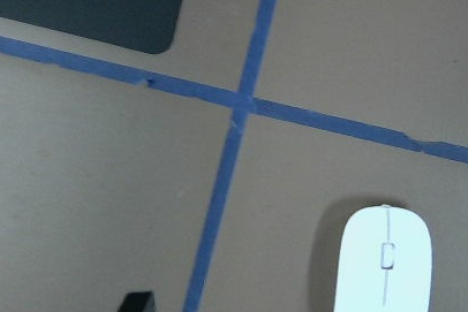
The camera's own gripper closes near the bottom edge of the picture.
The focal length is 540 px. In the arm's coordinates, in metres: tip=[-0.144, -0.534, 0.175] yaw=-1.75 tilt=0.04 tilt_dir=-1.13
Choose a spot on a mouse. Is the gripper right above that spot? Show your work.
Mouse: pixel (383, 287)
Where the gripper would land: (287, 176)
Error right in the image ~ 0.056 m
Error up in the image ~ -0.065 m
Image right, in the arm's axes = (cos(yaw), sin(yaw)) = (cos(-1.75), sin(-1.75)) = (-0.178, -0.984)
Image up, in the arm's axes = (-sin(yaw), cos(yaw)) = (0.984, -0.178)
Move = error right * image right + error up * image up = 0.056 * (-0.178, -0.984) + (-0.065) * (0.984, -0.178) = (-0.074, -0.044) m
Target = tip + move = (-0.144, -0.534) + (-0.074, -0.044) = (-0.218, -0.578) m
Distance to move = sqrt((-0.074)**2 + (-0.044)**2) = 0.086 m
Lined up (within 0.02 m)? 0.086 >= 0.02, so no
